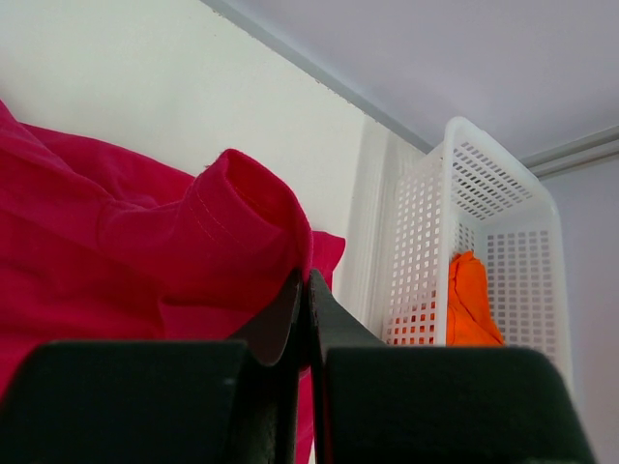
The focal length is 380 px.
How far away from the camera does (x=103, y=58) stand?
30.4 cm

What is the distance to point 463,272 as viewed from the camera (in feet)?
1.647

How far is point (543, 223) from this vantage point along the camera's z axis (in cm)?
51.9

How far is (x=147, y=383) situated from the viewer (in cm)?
3.1

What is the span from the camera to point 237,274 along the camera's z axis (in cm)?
16.2

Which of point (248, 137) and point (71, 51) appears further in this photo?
point (248, 137)

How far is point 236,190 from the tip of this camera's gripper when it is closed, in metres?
0.044

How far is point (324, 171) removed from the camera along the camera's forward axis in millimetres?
419

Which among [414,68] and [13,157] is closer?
[13,157]

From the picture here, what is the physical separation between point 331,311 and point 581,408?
0.491 meters

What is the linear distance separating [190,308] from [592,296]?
49.6cm

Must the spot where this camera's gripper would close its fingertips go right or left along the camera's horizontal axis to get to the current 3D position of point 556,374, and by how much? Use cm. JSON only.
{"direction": "right", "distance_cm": 2.4}

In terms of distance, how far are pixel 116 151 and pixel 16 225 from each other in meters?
0.080

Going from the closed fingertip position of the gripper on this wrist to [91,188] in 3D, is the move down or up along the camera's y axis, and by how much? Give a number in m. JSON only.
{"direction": "up", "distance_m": 0.045}

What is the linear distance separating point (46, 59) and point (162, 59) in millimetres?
88

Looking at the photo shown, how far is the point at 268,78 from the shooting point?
39.9 cm

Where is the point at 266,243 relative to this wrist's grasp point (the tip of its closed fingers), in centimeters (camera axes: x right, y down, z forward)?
(-1.5, -1.3, 0.2)

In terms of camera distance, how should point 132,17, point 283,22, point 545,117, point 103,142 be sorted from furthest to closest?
point 545,117 > point 283,22 > point 132,17 > point 103,142

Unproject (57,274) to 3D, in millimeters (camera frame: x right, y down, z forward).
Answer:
(-168, 28, 249)

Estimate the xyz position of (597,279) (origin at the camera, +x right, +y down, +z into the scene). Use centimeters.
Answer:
(35.6, 6.0, 46.5)

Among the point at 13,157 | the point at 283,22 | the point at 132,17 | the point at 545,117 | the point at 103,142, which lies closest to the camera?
the point at 13,157

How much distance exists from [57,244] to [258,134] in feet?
0.665

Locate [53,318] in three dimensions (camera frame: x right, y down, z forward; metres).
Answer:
(-0.166, 0.056, 0.242)

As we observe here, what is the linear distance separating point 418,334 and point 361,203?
0.165m

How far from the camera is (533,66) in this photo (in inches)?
16.33

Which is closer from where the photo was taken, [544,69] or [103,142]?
[103,142]

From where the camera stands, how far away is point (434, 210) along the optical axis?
1.231 ft
